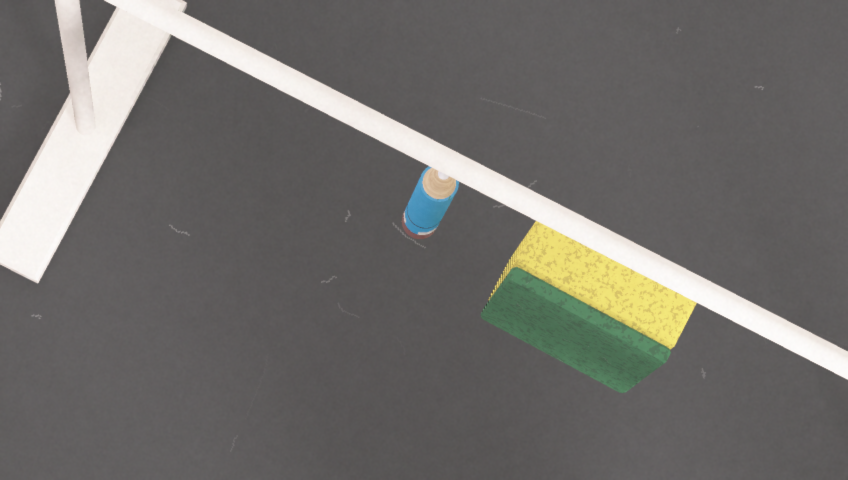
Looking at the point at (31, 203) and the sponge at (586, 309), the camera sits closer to the sponge at (586, 309).
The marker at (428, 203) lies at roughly 1.12 m from the camera.
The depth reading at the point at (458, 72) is 1.40 m.
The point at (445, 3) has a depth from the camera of 1.40 m.
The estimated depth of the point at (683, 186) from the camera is 1.40 m.
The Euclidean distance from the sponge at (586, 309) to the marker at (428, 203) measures 0.08 m.
